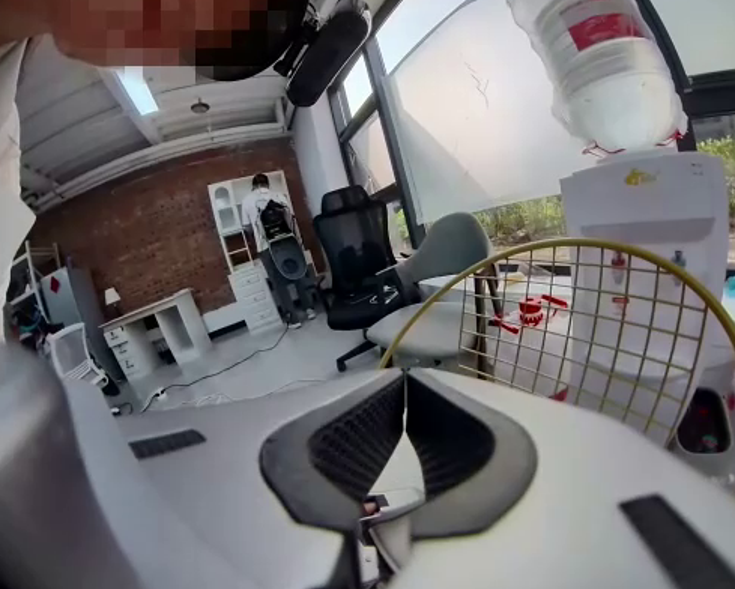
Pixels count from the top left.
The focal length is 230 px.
Guess how far the point at x=430, y=148 is from the lens. Answer in m. Use a full sentence. Answer: Looking through the camera, the point at x=430, y=148 is about 1.31 metres away.
What's the depth to the point at x=438, y=215? Answer in m. Use a full sentence. Answer: In camera coordinates, the point at x=438, y=215 has a depth of 1.52 metres.
Which object, the point at x=445, y=132 or the point at x=238, y=265, has more distance to the camera? Use a full sentence. Answer: Measured from the camera, the farther of the point at x=445, y=132 and the point at x=238, y=265 is the point at x=238, y=265.
So how far away from us is the point at x=387, y=251 in this picture? Answer in m. Use a full sentence. Answer: In camera coordinates, the point at x=387, y=251 has a depth of 1.49 metres.
In three-dimensional space, how far apart are the point at x=438, y=215 and the point at x=387, y=251? Answer in m. Use a full sentence. Answer: The distance separating the point at x=438, y=215 and the point at x=387, y=251 is roughly 0.48 metres.
Please tell me whether the point at x=274, y=167 or the point at x=409, y=220 is farther from the camera. Use a full sentence. Answer: Given the point at x=274, y=167 and the point at x=409, y=220, the farther one from the lens is the point at x=274, y=167.
How far do you reckon the point at x=238, y=265 is from the point at x=445, y=132? Answer in m. Reply in plain English. Answer: Straight-line distance, the point at x=238, y=265 to the point at x=445, y=132: 2.86 metres.
